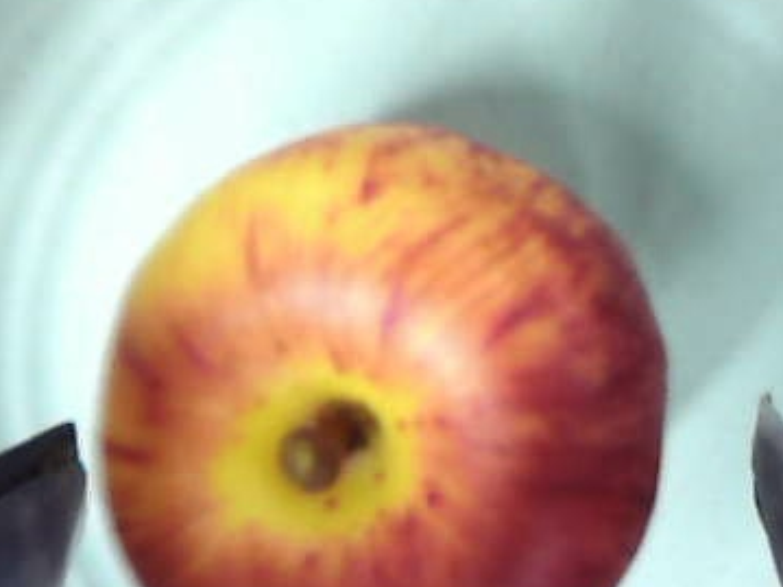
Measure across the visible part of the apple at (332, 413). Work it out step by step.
True span ≈ 6.4 cm
Opposite edges: (107, 384), (658, 456)
Apparent span = √((658 - 107)² + (456 - 384)²) = 556 px
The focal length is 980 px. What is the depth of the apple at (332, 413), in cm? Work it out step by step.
Depth = focal length · true span / apparent span = 980 · 6.4 / 556 = 11.3 cm
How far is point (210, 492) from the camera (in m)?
0.11
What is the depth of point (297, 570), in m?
0.11
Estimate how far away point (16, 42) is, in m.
0.15
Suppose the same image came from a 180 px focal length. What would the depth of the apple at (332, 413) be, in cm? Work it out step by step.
Depth = focal length · true span / apparent span = 180 · 6.4 / 556 = 2.1 cm
